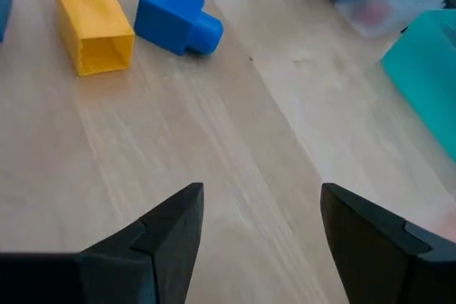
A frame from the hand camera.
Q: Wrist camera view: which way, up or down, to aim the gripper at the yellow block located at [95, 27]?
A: Up.
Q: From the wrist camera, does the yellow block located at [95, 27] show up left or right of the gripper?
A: Left.
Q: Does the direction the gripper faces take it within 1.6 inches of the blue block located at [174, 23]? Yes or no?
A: No.
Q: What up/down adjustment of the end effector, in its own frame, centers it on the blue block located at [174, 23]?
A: 2.4 inches up.
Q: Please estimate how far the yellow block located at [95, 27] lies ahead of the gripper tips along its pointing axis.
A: Around 2.9 inches.
